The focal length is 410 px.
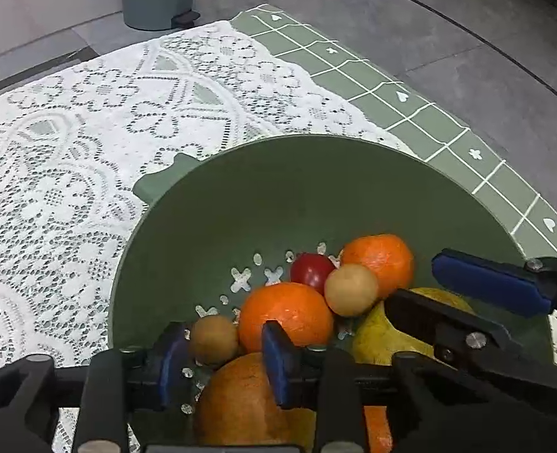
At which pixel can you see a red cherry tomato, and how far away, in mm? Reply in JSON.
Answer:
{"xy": [312, 269], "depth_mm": 230}

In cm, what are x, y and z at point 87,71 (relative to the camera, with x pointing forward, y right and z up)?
(36.4, -18.8, 15.9)

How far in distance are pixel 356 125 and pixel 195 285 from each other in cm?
22.1

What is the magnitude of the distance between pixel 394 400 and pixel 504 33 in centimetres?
245.6

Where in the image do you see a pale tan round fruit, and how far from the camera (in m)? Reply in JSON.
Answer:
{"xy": [352, 288], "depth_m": 0.197}

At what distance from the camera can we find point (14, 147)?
0.944 feet

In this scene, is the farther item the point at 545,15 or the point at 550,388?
the point at 545,15

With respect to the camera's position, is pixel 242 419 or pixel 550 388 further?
pixel 242 419

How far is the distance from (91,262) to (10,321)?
0.064 metres

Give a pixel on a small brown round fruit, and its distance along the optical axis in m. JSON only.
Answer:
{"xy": [215, 340], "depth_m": 0.193}

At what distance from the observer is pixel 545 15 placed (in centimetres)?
259.4

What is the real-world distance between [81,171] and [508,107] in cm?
150.4

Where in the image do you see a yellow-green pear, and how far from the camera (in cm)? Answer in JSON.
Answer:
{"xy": [378, 334], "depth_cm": 18.7}

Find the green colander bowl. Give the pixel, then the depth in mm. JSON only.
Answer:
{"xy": [220, 218], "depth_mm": 213}

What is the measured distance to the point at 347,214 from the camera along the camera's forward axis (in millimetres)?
247

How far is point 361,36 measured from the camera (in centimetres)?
143.6

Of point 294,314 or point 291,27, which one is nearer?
point 294,314

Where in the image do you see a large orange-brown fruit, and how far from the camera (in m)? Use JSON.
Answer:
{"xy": [243, 398], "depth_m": 0.151}

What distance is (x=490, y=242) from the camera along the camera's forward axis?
7.99 inches

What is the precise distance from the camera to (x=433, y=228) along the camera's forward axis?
228 millimetres

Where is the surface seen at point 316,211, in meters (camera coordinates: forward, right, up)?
(0.245, 0.023, 0.009)

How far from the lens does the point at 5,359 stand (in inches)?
7.42

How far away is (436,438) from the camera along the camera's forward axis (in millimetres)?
60
